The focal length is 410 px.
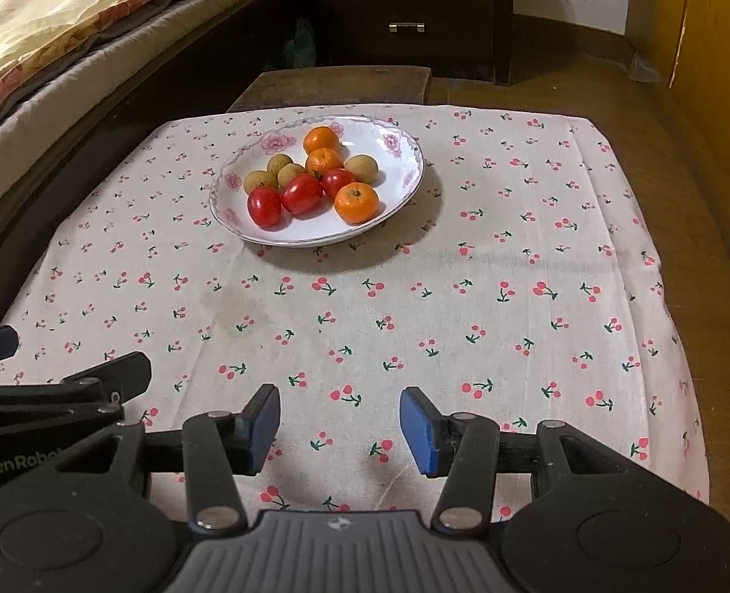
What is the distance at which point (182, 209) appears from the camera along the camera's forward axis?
14.89 inches

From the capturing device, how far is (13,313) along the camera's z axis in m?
0.311

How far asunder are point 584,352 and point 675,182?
0.794 metres

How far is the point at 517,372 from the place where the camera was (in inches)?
9.66

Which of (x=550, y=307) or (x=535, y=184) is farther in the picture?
(x=535, y=184)

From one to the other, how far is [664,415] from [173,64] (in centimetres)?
74.3

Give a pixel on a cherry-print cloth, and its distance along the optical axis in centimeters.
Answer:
(502,302), 27.7 centimeters

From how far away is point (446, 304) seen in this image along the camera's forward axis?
11.10 inches

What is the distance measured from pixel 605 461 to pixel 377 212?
281mm

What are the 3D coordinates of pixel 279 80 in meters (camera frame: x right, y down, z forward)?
(-0.127, -0.333, 0.566)

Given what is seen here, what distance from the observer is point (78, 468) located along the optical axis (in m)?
0.063

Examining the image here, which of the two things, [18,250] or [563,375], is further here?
[18,250]

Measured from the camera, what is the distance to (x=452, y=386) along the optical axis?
0.807ft

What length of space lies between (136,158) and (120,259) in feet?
0.642

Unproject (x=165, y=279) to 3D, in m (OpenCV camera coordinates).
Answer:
(-0.169, -0.015, 0.323)

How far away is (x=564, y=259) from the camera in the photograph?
0.287 m

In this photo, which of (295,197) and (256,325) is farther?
(295,197)

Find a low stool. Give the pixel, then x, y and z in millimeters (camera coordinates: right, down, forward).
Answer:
(335, 86), at (-38, -295, 528)

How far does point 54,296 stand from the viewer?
0.321m
